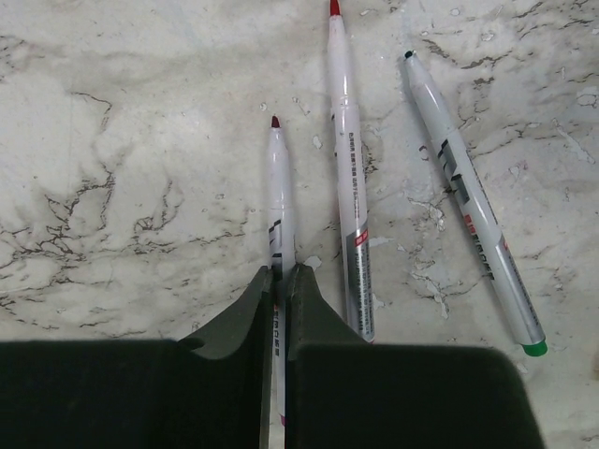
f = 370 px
the green pen at x=468, y=206 distance from viewpoint ... 13 centimetres
the desk at x=112, y=140 distance from viewpoint ... 14 centimetres
the red pen at x=344, y=168 distance from viewpoint ... 13 centimetres
pixel x=296, y=123 distance from viewpoint ... 14 centimetres
